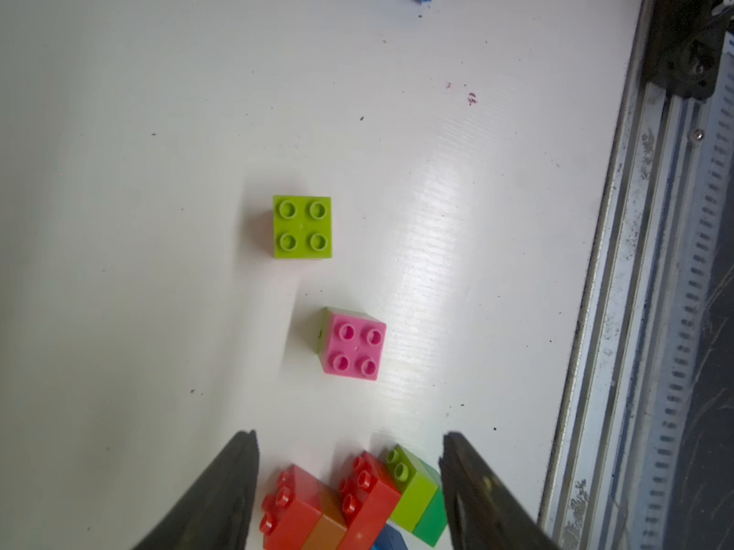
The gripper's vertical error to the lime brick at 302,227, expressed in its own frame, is 3.4 cm up.
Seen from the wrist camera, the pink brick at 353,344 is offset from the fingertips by 0.2 cm right.
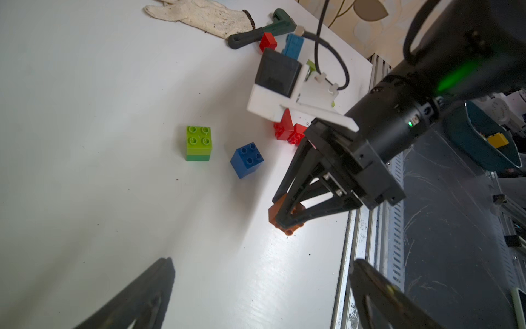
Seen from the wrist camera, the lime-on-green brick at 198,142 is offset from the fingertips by 8.3 cm left.
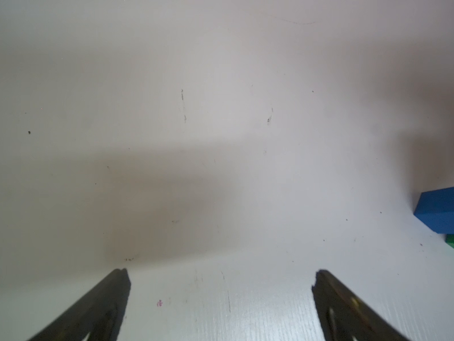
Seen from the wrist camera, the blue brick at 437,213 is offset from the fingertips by 22.5 cm right.
